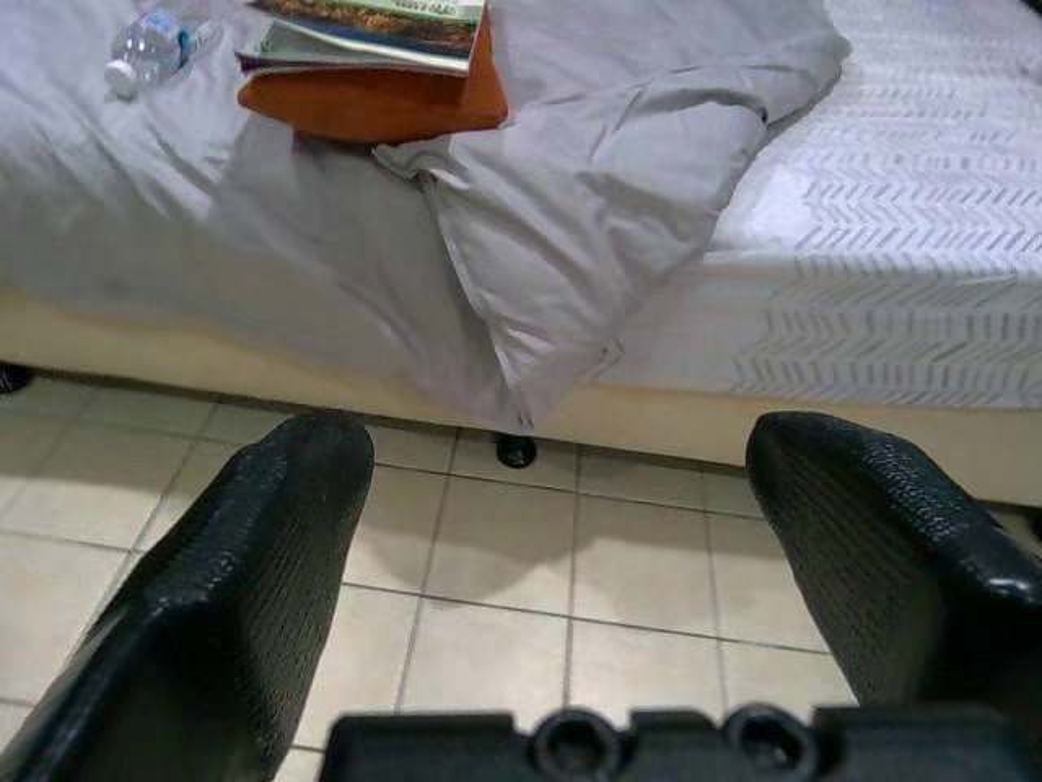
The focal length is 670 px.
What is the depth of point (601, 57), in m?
0.87
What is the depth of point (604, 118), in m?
0.65
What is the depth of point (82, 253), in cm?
69.3
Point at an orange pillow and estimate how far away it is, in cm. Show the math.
Position in the image: (363, 106)
Edge pixels: (287, 123), (496, 71)
Apparent span = sqrt((496 - 287)^2 + (123 - 71)^2) = 215 px
Physical span: about 19.6 cm
Distance from the camera = focal length * physical span / apparent span = 670 * 19.6 / 215 = 61.1 cm
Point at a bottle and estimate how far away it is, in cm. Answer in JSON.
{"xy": [160, 41], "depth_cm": 71.3}
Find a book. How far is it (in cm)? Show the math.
Position in the image: (316, 33)
Edge pixels: (262, 38), (476, 38)
Apparent span = 476 - 262 = 214 px
Physical span: about 18.0 cm
Distance from the camera = focal length * physical span / apparent span = 670 * 18.0 / 214 = 56.4 cm
